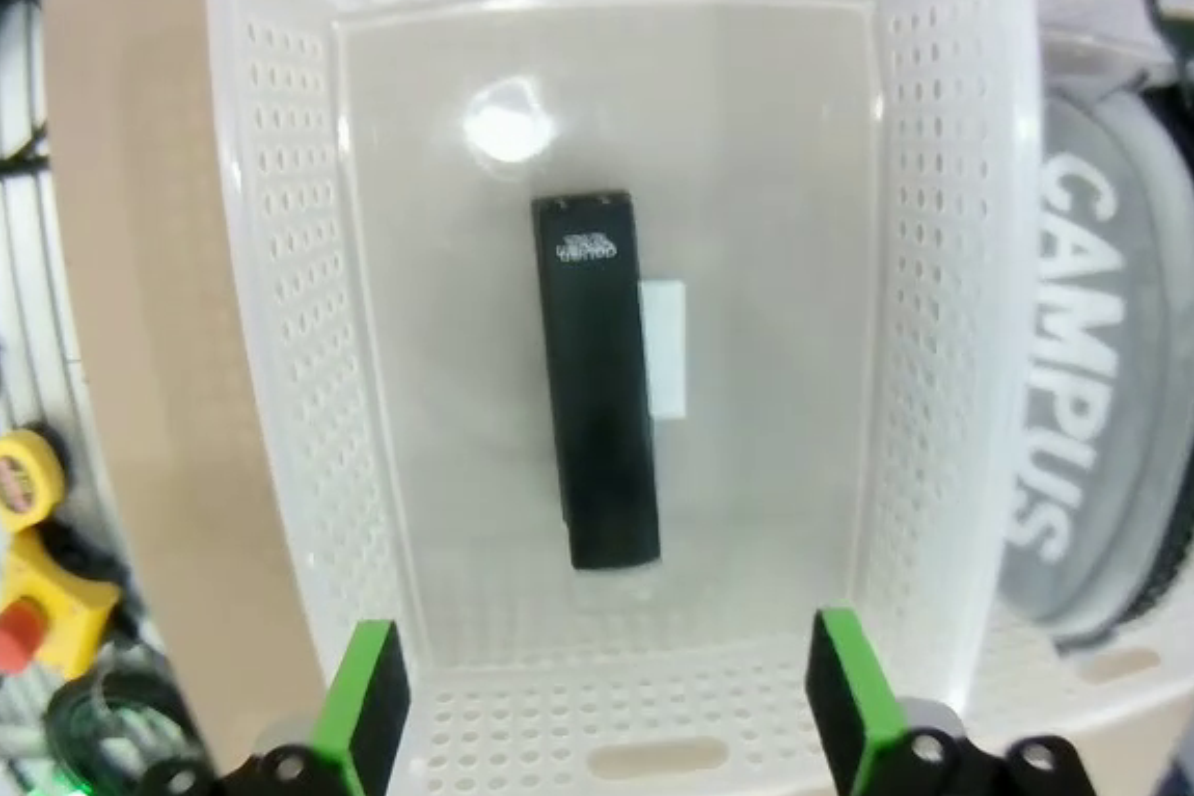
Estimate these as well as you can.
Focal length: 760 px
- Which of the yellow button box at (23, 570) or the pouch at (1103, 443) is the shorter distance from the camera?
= pouch
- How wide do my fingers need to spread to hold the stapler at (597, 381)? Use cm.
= 2.9
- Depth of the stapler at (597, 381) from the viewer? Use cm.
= 21.9
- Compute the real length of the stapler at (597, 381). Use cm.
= 11.2
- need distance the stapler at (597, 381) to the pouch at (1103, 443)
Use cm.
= 17.7
